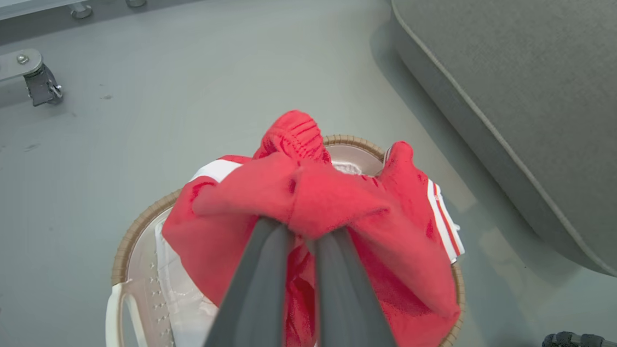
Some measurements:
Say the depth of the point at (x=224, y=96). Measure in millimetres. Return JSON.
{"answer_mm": 466}

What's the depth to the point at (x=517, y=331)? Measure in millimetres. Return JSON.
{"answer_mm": 426}

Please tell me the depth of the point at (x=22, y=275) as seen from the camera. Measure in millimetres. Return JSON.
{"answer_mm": 318}

